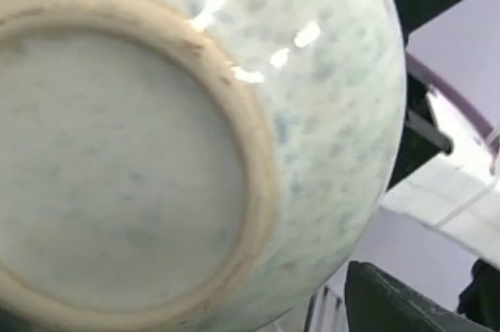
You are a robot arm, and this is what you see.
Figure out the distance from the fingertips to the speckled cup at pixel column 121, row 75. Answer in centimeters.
8.1cm

